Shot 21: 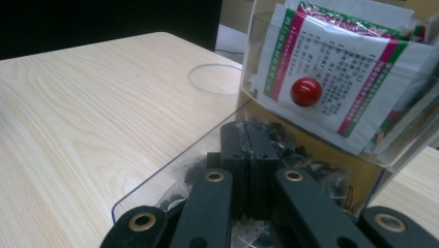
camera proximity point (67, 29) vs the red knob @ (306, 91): the red knob @ (306, 91)
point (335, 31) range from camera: 4.7 inches
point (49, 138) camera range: 10.5 inches
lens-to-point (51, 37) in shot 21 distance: 29.7 inches
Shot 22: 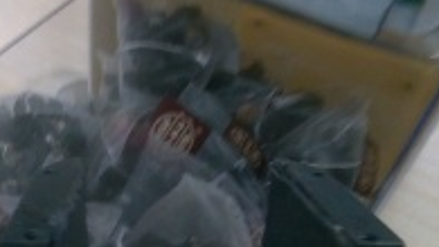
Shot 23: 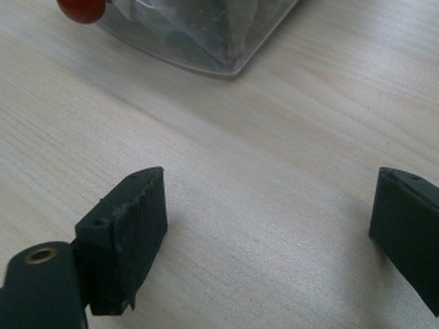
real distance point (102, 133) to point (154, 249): 2.6 inches
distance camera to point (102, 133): 5.1 inches
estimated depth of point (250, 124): 5.0 inches
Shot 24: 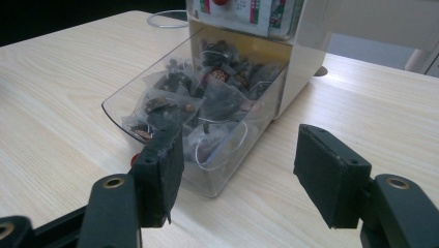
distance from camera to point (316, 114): 11.4 inches
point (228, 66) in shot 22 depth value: 7.2 inches
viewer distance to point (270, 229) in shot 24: 7.1 inches
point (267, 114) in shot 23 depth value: 5.1 inches
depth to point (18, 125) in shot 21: 10.9 inches
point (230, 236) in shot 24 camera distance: 6.9 inches
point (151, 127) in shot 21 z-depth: 11.9 inches
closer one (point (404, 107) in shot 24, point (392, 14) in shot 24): point (404, 107) in shot 24
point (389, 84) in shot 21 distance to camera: 4.5 inches
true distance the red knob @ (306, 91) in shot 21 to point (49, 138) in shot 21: 11.4 inches
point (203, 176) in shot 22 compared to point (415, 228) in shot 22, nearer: point (203, 176) in shot 22
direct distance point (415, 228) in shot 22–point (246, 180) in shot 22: 4.4 inches
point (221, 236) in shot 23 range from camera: 4.1 inches
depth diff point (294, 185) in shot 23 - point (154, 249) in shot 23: 1.0 inches
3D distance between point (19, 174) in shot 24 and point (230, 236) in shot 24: 8.4 inches
